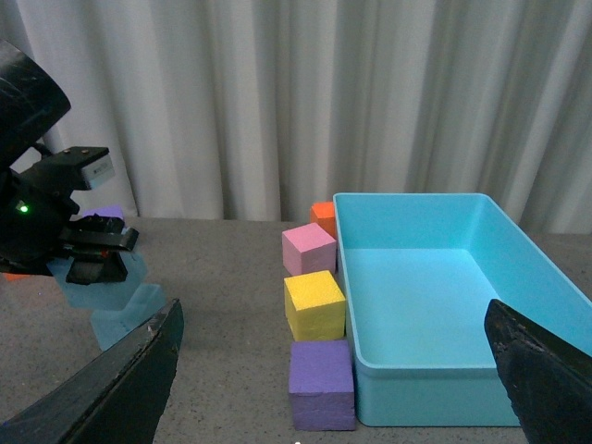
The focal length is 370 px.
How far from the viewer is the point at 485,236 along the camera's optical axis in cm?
55.5

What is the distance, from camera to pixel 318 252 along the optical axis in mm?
512

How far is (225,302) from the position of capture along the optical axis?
505 millimetres

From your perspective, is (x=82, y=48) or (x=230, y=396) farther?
(x=82, y=48)

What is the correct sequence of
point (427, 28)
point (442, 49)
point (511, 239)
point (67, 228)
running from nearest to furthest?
point (67, 228) < point (511, 239) < point (427, 28) < point (442, 49)

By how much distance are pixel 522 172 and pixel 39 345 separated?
2.540 feet

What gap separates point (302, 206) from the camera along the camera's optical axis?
2.409 ft

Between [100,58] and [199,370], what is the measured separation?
504mm

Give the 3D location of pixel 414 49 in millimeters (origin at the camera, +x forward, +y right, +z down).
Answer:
(551, 178, -267)

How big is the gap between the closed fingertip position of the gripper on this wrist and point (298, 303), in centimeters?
31.4

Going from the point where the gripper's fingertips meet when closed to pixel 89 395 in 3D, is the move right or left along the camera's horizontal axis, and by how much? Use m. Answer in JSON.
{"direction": "left", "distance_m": 0.045}

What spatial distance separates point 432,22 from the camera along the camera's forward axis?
1.720 ft

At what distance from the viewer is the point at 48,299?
51.1 centimetres

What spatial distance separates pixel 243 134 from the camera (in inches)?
24.79

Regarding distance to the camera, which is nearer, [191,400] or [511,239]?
[191,400]

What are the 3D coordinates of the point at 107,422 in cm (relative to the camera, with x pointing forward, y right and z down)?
(6.7, -3.5, 3.6)

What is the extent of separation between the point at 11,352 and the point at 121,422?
0.485 metres

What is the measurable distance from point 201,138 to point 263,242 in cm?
20.8

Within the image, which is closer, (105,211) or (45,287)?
(45,287)

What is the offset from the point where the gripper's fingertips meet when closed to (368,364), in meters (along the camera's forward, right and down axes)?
(0.200, 0.051, 0.091)

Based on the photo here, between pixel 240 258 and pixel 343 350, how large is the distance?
0.283 m

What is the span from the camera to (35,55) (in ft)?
1.814

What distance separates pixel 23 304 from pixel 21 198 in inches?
12.26

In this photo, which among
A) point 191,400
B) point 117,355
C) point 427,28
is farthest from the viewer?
point 427,28

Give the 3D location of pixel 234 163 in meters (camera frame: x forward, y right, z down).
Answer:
(0.674, -0.113, -0.116)

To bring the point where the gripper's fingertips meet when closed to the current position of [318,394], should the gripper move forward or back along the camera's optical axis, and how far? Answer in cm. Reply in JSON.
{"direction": "forward", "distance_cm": 22.0}

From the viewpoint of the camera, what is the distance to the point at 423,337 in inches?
17.55
